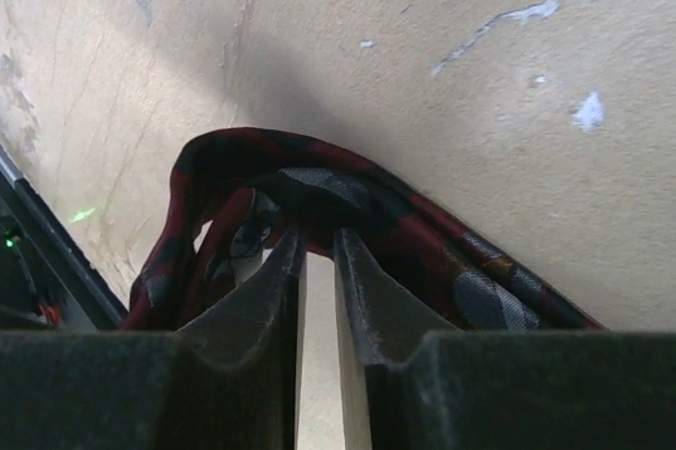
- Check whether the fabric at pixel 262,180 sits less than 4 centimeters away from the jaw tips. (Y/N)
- Y.
